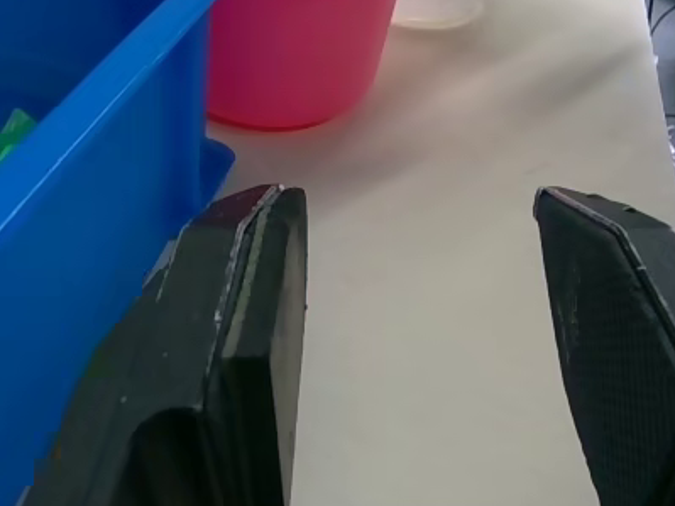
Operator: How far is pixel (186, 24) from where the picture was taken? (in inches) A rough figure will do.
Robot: The camera is 6 in from pixel (186, 24).
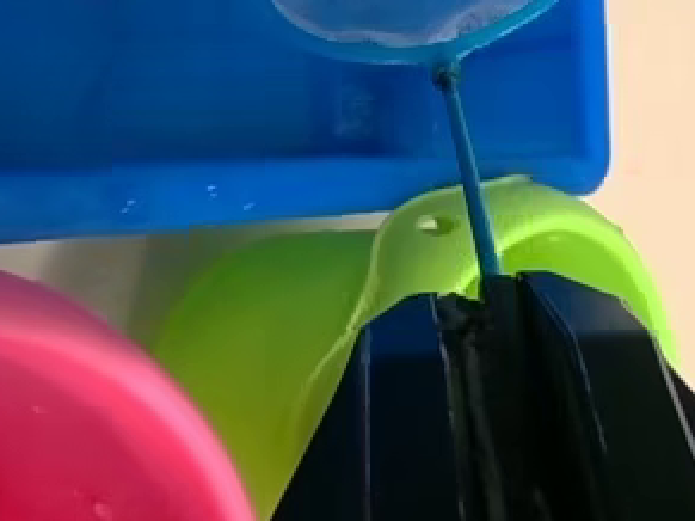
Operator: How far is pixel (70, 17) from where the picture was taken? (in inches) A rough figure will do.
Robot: The camera is 9 in from pixel (70, 17).
